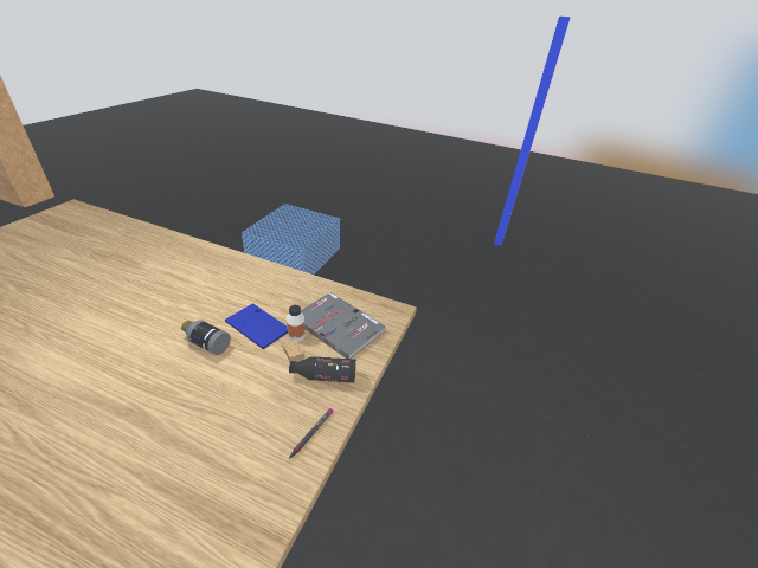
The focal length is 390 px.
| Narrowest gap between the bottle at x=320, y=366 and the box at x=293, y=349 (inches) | 0.9 in |
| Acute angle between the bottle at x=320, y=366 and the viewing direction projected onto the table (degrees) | 88 degrees |
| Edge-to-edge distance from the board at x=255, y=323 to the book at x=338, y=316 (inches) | 1.2 in |
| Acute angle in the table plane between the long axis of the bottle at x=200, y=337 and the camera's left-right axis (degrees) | 28 degrees |
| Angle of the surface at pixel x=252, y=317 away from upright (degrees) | 88 degrees |
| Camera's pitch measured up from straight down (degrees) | 53 degrees |
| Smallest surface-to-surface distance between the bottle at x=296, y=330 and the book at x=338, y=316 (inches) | 0.4 in |
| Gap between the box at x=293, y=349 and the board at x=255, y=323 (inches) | 1.4 in |
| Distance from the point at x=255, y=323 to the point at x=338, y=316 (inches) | 9.0 in |
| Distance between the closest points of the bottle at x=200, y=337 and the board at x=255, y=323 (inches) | 1.8 in |
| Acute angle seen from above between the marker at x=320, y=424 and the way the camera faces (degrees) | 29 degrees |
